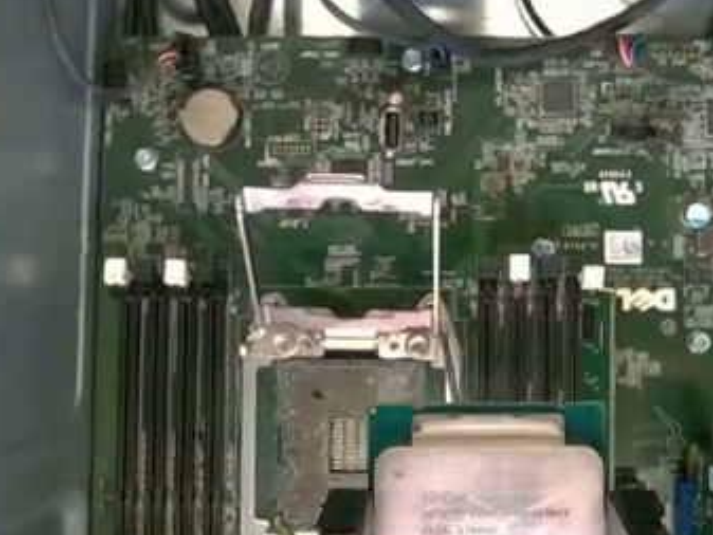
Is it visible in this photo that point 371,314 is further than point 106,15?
No

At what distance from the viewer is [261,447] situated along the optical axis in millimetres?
300

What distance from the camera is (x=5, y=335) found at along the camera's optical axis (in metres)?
0.254

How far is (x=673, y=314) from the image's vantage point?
0.935ft

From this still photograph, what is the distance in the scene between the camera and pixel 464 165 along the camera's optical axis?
293mm

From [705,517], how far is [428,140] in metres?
0.154

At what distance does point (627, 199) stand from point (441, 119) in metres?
0.071

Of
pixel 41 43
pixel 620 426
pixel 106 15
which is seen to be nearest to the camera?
pixel 41 43

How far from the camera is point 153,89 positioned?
12.01 inches

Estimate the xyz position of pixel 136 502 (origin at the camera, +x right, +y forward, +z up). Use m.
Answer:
(-0.075, 0.306, -0.081)

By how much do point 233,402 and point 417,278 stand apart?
0.077 meters

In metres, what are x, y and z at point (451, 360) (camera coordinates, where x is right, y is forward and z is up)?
(0.033, 0.291, -0.032)

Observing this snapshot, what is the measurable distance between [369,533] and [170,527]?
0.584 ft

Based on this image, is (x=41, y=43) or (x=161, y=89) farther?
(x=161, y=89)

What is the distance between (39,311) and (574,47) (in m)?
0.195

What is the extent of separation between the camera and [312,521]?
29.8 centimetres

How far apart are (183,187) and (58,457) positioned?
98mm

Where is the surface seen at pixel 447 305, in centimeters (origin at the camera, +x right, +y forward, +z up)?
(3.2, 29.4, -1.3)

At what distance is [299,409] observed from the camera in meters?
0.297

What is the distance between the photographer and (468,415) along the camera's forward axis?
16.4 centimetres

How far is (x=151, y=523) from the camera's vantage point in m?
0.305

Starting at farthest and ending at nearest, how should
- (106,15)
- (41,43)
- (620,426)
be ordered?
(106,15) → (620,426) → (41,43)
